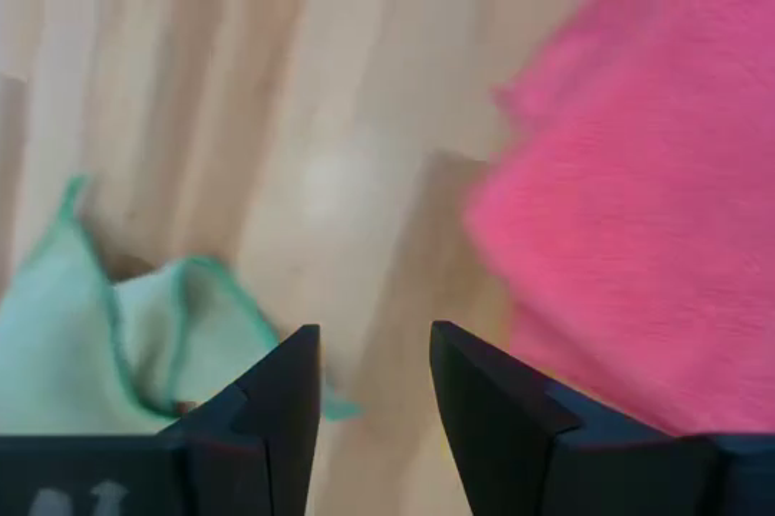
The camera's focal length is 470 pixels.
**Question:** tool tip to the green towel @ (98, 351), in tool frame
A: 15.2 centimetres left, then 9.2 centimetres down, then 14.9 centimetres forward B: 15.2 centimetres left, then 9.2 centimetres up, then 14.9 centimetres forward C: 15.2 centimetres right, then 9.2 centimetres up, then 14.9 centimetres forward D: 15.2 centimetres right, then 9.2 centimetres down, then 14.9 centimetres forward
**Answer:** A

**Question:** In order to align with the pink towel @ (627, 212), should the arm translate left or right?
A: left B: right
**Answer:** B

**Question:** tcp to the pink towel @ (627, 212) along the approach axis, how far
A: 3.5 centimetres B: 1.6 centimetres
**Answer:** A

